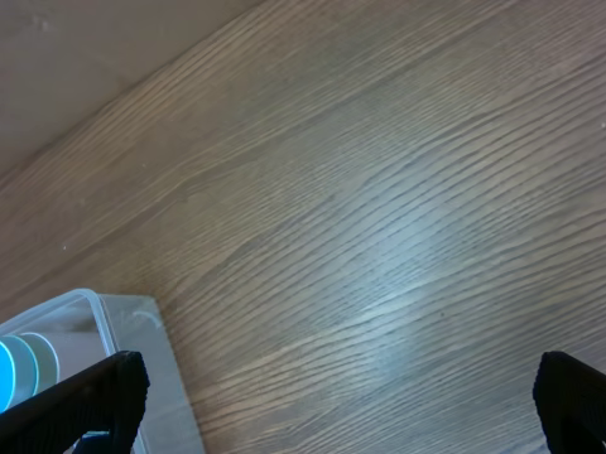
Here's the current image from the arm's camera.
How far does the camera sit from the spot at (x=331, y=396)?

Roughly 0.405 m from the viewpoint.

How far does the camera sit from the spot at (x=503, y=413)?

Roughly 0.352 m from the viewpoint.

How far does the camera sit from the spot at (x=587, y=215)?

Roughly 0.346 m from the viewpoint.

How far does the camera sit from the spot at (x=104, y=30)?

Roughly 0.449 m from the viewpoint.

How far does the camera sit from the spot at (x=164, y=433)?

Roughly 0.409 m from the viewpoint.

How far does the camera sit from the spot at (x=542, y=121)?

Roughly 0.368 m from the viewpoint.

